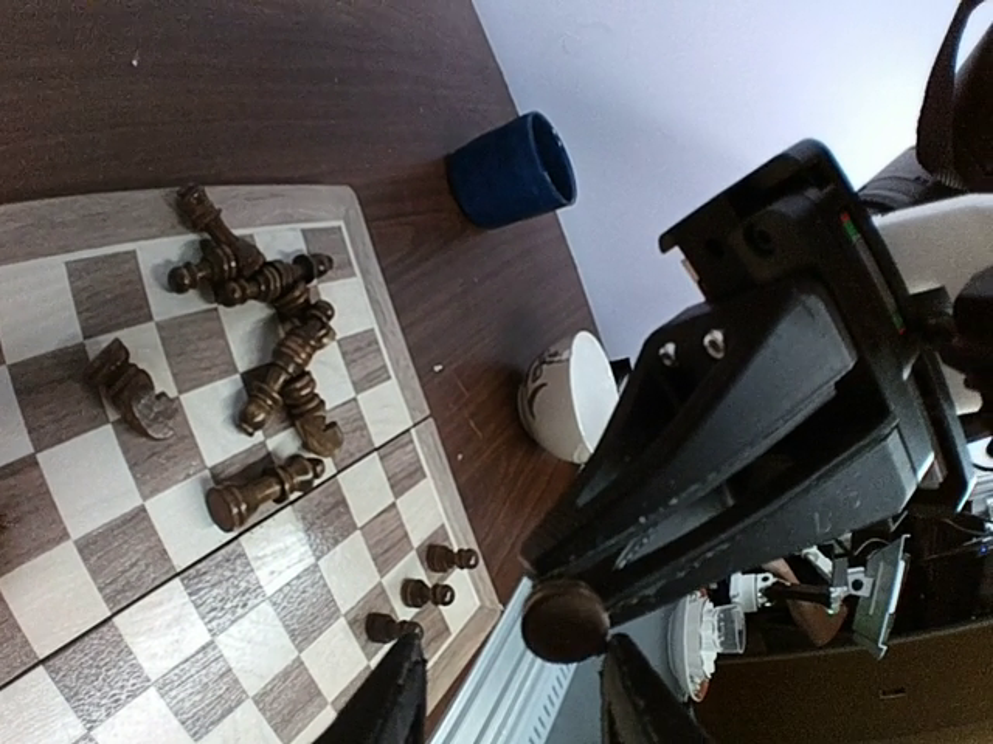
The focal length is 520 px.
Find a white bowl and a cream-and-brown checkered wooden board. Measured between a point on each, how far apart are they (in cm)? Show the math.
White bowl: pixel (567, 399), depth ≈ 40.3 cm
Cream-and-brown checkered wooden board: pixel (157, 626), depth ≈ 14.0 cm
Difference in the image plane ≈ 18.2 cm
Depth difference = 40.3 - 14.0 = 26.3 cm
Straight-line distance = √(difference in the image plane² + depth difference²) = √(18.2² + 26.3²) = 32.0 cm
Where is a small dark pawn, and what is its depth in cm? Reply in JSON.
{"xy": [384, 628], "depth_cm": 22.5}
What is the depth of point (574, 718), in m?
0.423
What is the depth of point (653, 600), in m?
0.097
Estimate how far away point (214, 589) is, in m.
0.164
